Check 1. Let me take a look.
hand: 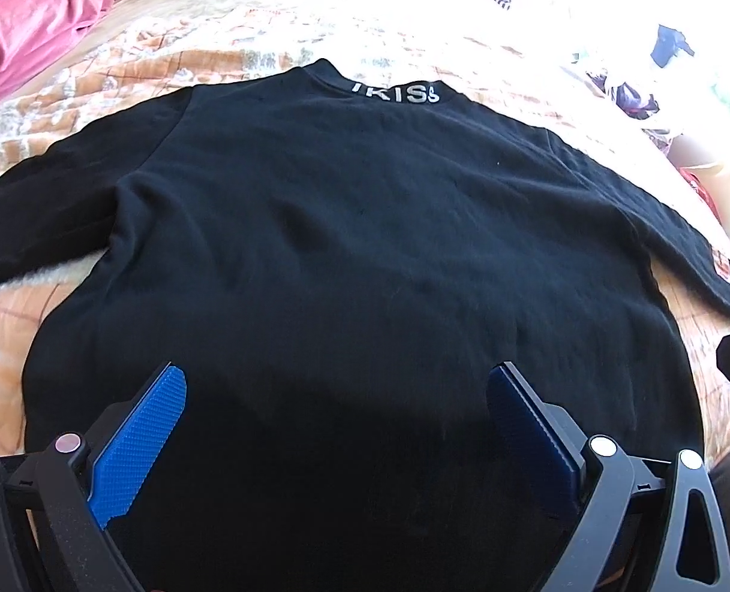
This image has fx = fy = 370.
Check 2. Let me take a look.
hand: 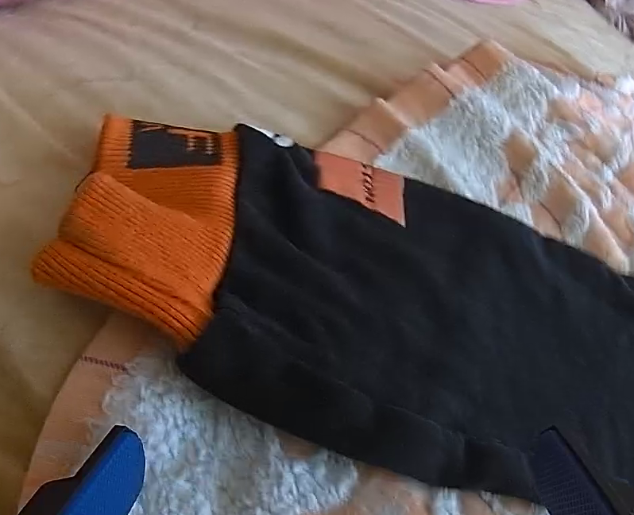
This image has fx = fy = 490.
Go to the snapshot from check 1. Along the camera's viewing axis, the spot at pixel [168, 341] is 14.8 centimetres out.
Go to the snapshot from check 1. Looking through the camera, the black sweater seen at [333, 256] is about 20.0 centimetres away.
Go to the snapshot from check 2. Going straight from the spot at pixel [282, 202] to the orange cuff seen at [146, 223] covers 5.1 centimetres.
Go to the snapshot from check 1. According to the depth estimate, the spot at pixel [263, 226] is 20.1 centimetres from the camera.
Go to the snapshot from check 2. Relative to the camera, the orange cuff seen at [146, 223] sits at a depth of 13.0 centimetres.
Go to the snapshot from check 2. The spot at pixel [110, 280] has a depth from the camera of 11.9 centimetres.
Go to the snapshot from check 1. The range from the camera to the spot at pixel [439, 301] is 19.6 centimetres.
